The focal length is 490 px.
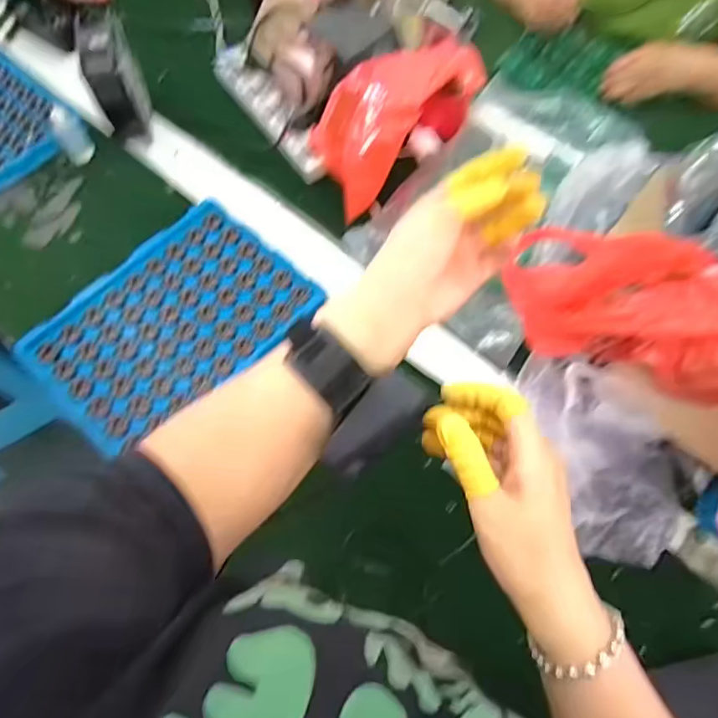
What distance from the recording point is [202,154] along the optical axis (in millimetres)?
872

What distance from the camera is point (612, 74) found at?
0.91m

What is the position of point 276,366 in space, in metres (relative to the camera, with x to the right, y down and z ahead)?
(-0.051, 0.005, 0.307)

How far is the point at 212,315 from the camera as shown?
722 mm

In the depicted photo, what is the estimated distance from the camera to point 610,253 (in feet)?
1.83

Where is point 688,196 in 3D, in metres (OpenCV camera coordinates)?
(0.408, -0.202, 0.612)

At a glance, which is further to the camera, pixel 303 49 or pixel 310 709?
pixel 303 49

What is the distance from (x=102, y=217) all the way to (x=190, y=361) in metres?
0.31

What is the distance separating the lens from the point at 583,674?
258 mm

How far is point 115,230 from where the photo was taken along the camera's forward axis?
792 millimetres

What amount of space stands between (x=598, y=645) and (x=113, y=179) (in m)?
0.92

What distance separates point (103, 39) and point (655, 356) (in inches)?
35.05

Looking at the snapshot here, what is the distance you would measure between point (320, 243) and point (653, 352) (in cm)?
49.8

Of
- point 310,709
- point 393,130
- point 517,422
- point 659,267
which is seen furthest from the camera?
point 393,130

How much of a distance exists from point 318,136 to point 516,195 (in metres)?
0.58

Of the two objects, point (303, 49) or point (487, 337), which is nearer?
point (487, 337)

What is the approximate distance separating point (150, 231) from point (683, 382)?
771mm

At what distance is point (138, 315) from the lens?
0.73m

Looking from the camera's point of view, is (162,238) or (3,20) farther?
(3,20)

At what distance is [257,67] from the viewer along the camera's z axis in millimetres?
911

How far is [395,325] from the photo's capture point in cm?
31.1

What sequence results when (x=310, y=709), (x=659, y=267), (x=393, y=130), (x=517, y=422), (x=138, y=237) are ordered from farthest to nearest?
1. (x=138, y=237)
2. (x=393, y=130)
3. (x=659, y=267)
4. (x=517, y=422)
5. (x=310, y=709)

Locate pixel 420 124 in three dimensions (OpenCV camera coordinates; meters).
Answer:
(0.108, -0.412, 0.867)
